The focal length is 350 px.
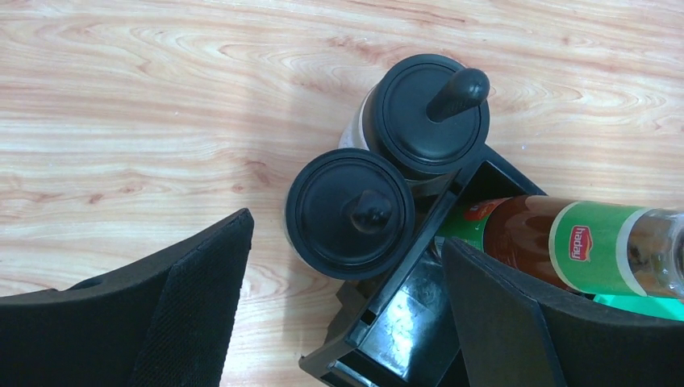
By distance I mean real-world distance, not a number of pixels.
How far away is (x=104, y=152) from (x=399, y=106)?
0.212 meters

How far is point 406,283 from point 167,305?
21.7 cm

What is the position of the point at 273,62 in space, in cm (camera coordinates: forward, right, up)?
(27.0, -5.8, 10.5)

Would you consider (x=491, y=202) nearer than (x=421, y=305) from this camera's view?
Yes

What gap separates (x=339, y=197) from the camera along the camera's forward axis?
0.159 metres

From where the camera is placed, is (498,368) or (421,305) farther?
(421,305)

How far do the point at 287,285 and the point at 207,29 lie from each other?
203 millimetres

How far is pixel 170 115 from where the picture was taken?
0.253 metres

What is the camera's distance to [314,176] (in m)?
0.159

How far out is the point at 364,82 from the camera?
0.282 metres

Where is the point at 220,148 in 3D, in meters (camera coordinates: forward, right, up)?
(0.258, -0.095, 0.036)

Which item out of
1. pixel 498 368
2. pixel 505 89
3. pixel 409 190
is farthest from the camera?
pixel 505 89

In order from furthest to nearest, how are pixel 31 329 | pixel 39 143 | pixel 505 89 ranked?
pixel 505 89, pixel 39 143, pixel 31 329

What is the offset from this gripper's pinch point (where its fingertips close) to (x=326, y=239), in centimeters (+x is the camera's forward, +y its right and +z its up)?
(0.8, -0.9, -0.1)

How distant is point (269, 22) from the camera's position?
271 mm

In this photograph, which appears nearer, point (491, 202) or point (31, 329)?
point (31, 329)

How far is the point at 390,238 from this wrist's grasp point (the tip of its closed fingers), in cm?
2.6

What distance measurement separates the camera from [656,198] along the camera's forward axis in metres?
0.326

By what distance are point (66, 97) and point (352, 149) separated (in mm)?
220

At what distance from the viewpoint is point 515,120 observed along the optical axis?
30.4 centimetres

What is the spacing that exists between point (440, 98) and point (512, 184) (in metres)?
0.092

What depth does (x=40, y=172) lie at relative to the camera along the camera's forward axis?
0.236m

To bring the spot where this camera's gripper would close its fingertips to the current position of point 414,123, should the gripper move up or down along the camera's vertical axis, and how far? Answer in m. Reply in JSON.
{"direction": "up", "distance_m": 0.054}

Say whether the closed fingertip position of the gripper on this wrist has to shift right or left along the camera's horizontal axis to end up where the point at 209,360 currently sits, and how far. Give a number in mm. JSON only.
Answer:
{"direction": "left", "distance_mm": 42}

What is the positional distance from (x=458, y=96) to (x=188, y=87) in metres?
0.206

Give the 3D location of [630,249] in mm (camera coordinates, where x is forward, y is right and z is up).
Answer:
(124, 102, -19)

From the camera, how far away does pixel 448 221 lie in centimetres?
24.3
